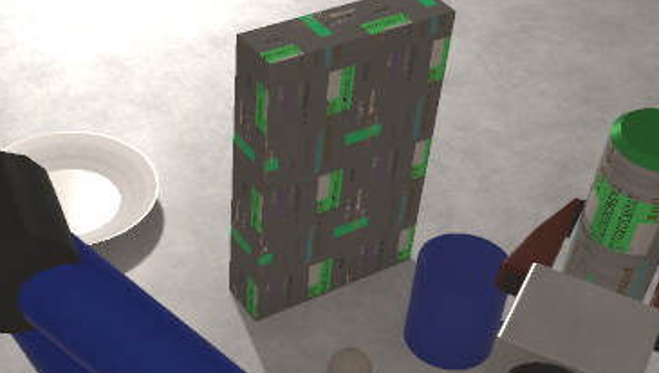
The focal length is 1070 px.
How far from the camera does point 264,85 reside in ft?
2.81

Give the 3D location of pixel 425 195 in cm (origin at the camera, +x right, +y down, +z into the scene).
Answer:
(10.5, 1.0, 118.9)

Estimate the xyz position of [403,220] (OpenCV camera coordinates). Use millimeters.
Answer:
(73, 34, 1058)

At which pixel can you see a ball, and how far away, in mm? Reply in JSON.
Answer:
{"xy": [349, 368], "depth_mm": 932}

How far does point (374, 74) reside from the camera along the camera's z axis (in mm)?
913

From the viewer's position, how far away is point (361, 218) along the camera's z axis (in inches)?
40.05

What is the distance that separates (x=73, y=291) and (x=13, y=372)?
0.54 metres

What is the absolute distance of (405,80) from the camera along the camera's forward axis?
93.9 centimetres

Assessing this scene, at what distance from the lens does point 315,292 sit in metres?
1.04

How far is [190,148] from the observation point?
4.005 ft

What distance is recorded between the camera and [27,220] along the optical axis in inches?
17.30

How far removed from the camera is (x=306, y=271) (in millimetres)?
1014

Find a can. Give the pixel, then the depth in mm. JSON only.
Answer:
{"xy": [636, 200], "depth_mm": 602}

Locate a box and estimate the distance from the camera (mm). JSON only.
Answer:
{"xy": [333, 145], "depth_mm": 933}
